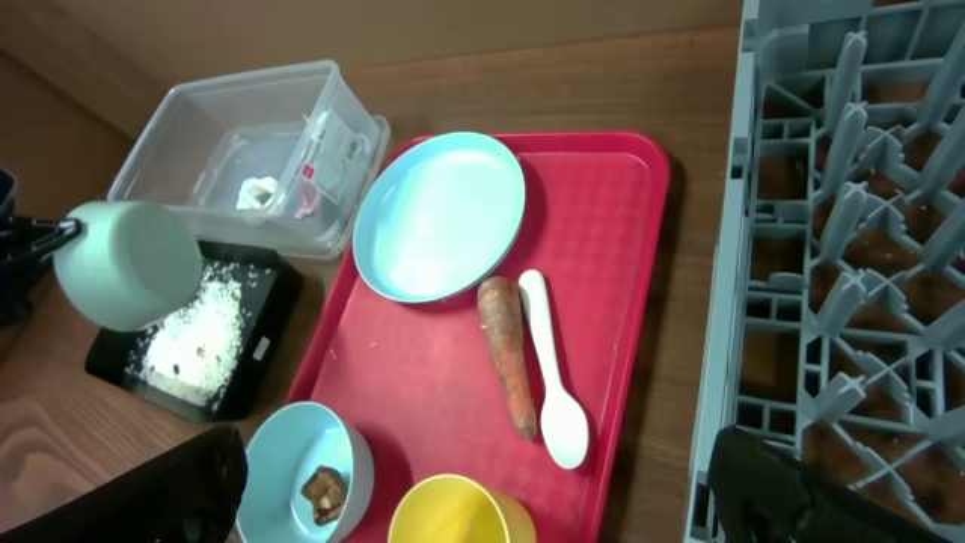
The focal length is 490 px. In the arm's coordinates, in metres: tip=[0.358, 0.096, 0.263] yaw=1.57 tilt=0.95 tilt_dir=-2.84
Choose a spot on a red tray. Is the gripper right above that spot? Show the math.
Red tray: at (397, 368)
Going straight down, the gripper lands at: (638, 497)
Error right in the picture ≈ -0.194 m
Error up in the picture ≈ 0.106 m
Picture right, in the arm's axes = (cos(yaw), sin(yaw)) = (cos(1.57), sin(1.57)) = (0.001, 1.000)
Picture up, in the arm's axes = (-sin(yaw), cos(yaw)) = (-1.000, 0.001)
Move = error right × picture right + error up × picture up = -0.194 × (0.001, 1.000) + 0.106 × (-1.000, 0.001) = (-0.106, -0.194) m
New position = tip + move = (0.358, 0.096) + (-0.106, -0.194) = (0.252, -0.098) m
Distance to move = √((-0.106)² + (-0.194)²) = 0.221 m
Lined up (within 0.02 m)? 0.221 ≥ 0.02, so no
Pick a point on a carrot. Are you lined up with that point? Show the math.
Carrot: at (498, 299)
Going straight down, the gripper lands at: (638, 497)
Error right in the picture ≈ -0.084 m
Error up in the picture ≈ 0.142 m
Picture right, in the arm's axes = (cos(yaw), sin(yaw)) = (cos(1.57), sin(1.57)) = (0.001, 1.000)
Picture up, in the arm's axes = (-sin(yaw), cos(yaw)) = (-1.000, 0.001)
Move = error right × picture right + error up × picture up = -0.084 × (0.001, 1.000) + 0.142 × (-1.000, 0.001) = (-0.142, -0.084) m
New position = tip + move = (0.358, 0.096) + (-0.142, -0.084) = (0.216, 0.012) m
Distance to move = √((-0.142)² + (-0.084)²) = 0.165 m
Lined up (within 0.02 m)? 0.165 ≥ 0.02, so no
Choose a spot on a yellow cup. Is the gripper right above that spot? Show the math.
Yellow cup: at (450, 510)
Going straight down, the gripper lands at: (638, 497)
Error right in the picture ≈ -0.112 m
Error up in the picture ≈ -0.008 m
Picture right, in the arm's axes = (cos(yaw), sin(yaw)) = (cos(1.57), sin(1.57)) = (0.001, 1.000)
Picture up, in the arm's axes = (-sin(yaw), cos(yaw)) = (-1.000, 0.001)
Move = error right × picture right + error up × picture up = -0.112 × (0.001, 1.000) + (-0.008) × (-1.000, 0.001) = (0.008, -0.112) m
New position = tip + move = (0.358, 0.096) + (0.008, -0.112) = (0.366, -0.016) m
Distance to move = √(0.008² + (-0.112)²) = 0.112 m
Lined up (within 0.02 m)? 0.112 ≥ 0.02, so no
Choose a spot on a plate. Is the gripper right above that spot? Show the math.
Plate: at (441, 213)
Going straight down, the gripper lands at: (638, 497)
Error right in the picture ≈ -0.155 m
Error up in the picture ≈ 0.258 m
Picture right, in the arm's axes = (cos(yaw), sin(yaw)) = (cos(1.57), sin(1.57)) = (0.001, 1.000)
Picture up, in the arm's axes = (-sin(yaw), cos(yaw)) = (-1.000, 0.001)
Move = error right × picture right + error up × picture up = -0.155 × (0.001, 1.000) + 0.258 × (-1.000, 0.001) = (-0.258, -0.155) m
New position = tip + move = (0.358, 0.096) + (-0.258, -0.155) = (0.100, -0.059) m
Distance to move = √((-0.258)² + (-0.155)²) = 0.301 m
Lined up (within 0.02 m)? 0.301 ≥ 0.02, so no
